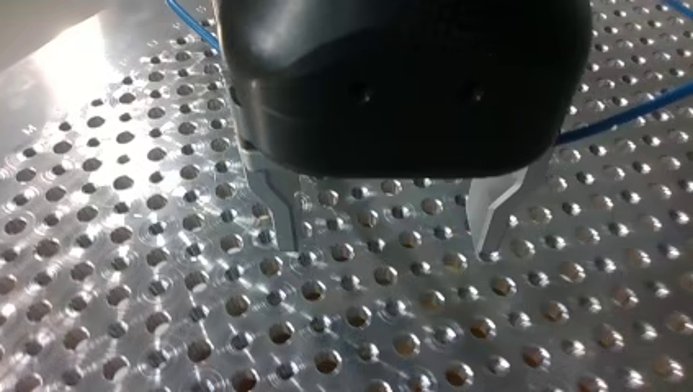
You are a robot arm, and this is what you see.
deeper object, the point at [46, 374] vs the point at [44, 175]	The point at [44, 175]
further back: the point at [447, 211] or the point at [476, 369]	The point at [447, 211]
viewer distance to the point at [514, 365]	7 inches
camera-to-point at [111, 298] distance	7 inches
